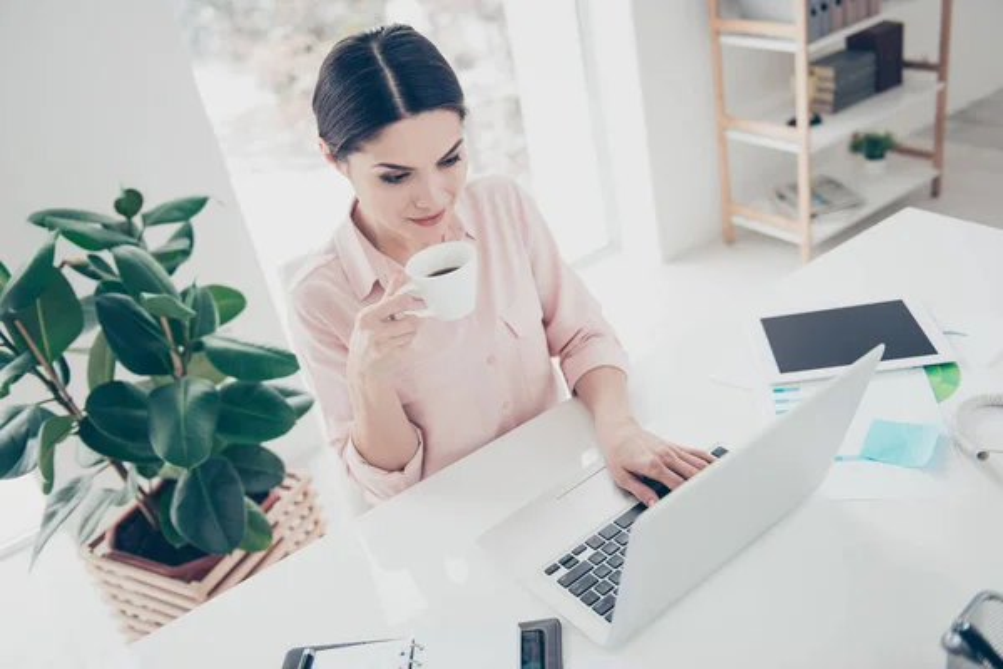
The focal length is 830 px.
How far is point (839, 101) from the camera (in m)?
2.988
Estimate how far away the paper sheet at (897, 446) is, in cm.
106.0
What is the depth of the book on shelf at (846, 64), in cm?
296.1
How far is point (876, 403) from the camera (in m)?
1.138
